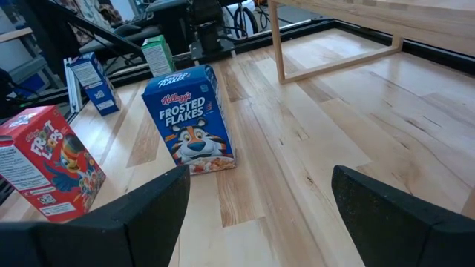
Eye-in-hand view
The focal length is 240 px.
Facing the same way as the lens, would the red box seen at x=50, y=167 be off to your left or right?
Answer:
Left
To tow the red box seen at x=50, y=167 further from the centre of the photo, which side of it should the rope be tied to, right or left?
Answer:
Left
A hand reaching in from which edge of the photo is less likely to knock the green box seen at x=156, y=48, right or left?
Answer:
Right
